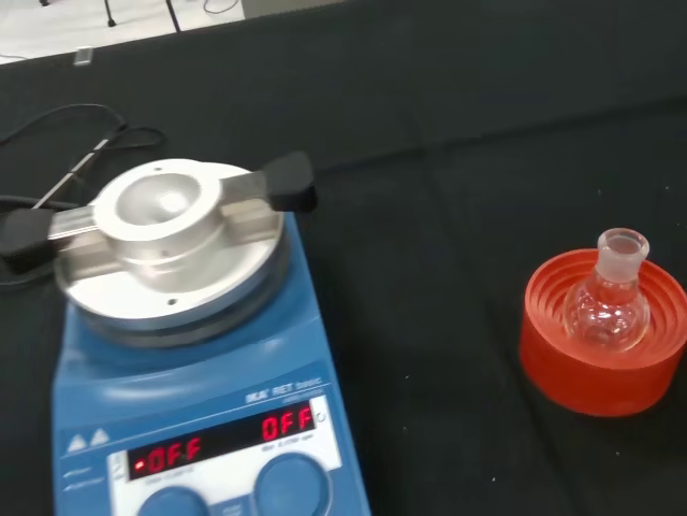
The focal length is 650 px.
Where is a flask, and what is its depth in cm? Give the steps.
Position in the image: (609, 306)
Opposite edges: (606, 231), (606, 353)
Apparent size = 353 - 231 = 122 px
Physical size ≈ 7.1 cm
Depth = focal length · physical size / apparent size = 650 · 7.1 / 122 = 37.8 cm
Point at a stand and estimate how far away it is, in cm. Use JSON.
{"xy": [601, 371], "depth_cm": 36.8}
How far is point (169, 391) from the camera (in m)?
0.372
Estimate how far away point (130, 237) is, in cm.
37.9
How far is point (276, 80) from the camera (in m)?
0.725
